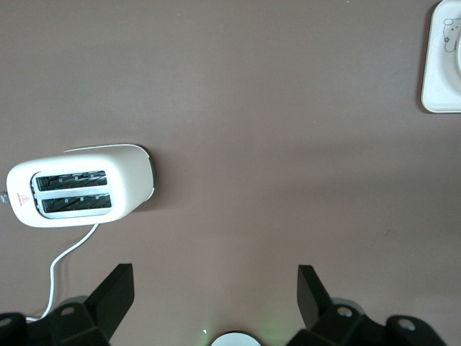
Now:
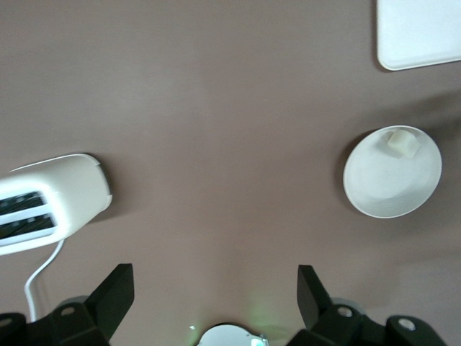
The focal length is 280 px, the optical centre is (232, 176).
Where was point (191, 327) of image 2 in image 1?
[204, 331]
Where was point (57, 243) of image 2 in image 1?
[92, 226]
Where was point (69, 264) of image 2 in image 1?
[97, 250]
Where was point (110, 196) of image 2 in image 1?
[153, 189]
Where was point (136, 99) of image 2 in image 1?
[196, 102]
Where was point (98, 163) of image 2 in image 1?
[148, 156]
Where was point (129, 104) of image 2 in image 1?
[188, 106]
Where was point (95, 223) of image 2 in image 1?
[134, 213]
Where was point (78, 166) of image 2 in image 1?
[136, 155]
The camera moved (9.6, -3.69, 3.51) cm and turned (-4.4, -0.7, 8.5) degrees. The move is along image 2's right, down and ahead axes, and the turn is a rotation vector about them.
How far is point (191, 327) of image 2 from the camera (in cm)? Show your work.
In image 1: (204, 331)
Lens distortion: small
With the camera's turn undone = (204, 331) rotated by (4.4, 0.7, -8.5) degrees = (229, 306)
Parallax in x = 229 - 191 = 38 px
Pixels from centre = 229 - 232 = -3 px
Depth = (focal length * move right - pixels from centre * move ahead) / parallax = (280 * 9.6 - (-3) * 3.51) / 38 = (2688 - (-10.53)) / 38 = 2698.53 / 38 = 71.0 cm
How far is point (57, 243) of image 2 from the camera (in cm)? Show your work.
In image 1: (92, 226)
Lens distortion: small
With the camera's turn undone = (92, 226) rotated by (4.4, 0.7, -8.5) degrees = (105, 223)
Parallax in x = 105 - 57 = 48 px
Pixels from centre = 105 - 232 = -127 px
Depth = (focal length * move right - pixels from centre * move ahead) / parallax = (280 * 9.6 - (-127) * 3.51) / 48 = (2688 - (-445.77)) / 48 = 3133.77 / 48 = 65.3 cm
